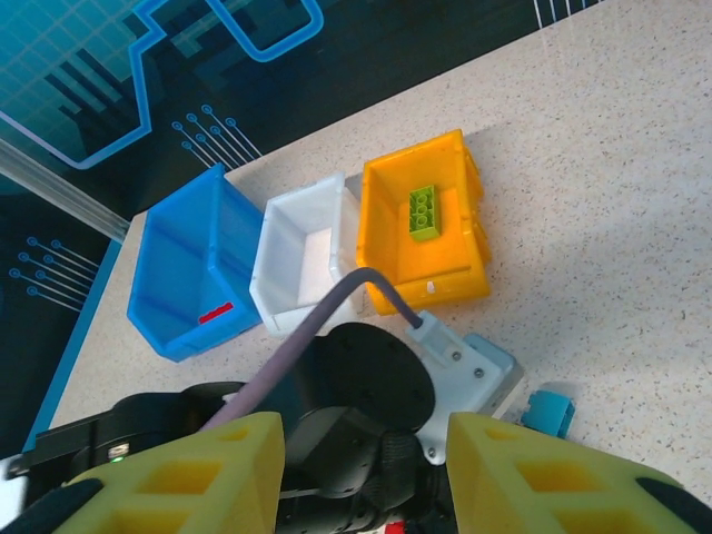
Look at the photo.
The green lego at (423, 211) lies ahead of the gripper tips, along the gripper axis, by 43.0 cm.
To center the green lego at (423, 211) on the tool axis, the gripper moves 7.5 cm right and 9.4 cm down.
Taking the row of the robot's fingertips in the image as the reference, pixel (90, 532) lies below it.
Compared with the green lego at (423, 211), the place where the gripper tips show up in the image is lower.
